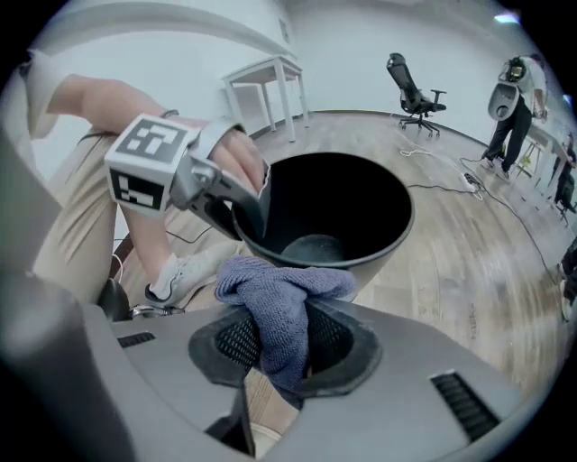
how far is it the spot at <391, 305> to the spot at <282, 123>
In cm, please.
Around 268.9 cm.
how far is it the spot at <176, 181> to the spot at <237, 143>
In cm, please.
Around 7.7 cm.
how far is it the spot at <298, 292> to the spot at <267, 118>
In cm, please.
Around 237.5 cm.
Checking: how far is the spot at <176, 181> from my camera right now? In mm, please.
That's 96 mm.
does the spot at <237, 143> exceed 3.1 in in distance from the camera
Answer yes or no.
Yes
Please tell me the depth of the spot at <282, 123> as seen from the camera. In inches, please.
Looks like 78.9 in.
